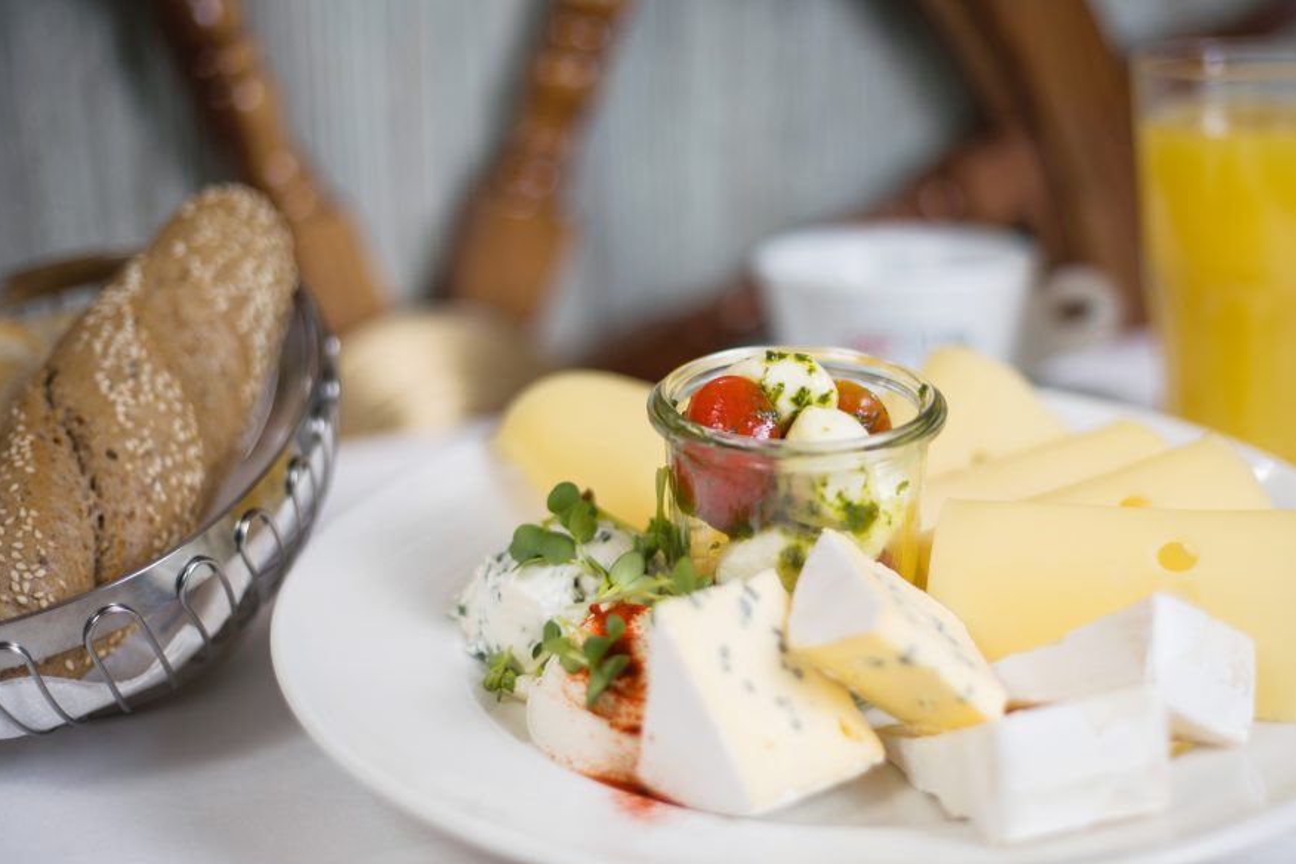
From the viewpoint of this photo, the glass jar is 42.8 cm away.
Measured from the camera, the brie wedge @ (1046, 767) is 37.7 cm away.
Of the glass of orange juice and the sesame seed bread roll @ (221, 311), nearest the camera position is the sesame seed bread roll.
Looking through the camera, the yellow cheese slice @ (1129, 565) is about 43.0 cm away.
From point (805, 203) to the brie wedge @ (1046, 767) it is 47.1 cm.
Point (268, 36) appears at a camera distance of 68.0 cm.
By my estimate, the white coffee cup is 64.0 cm from the camera.
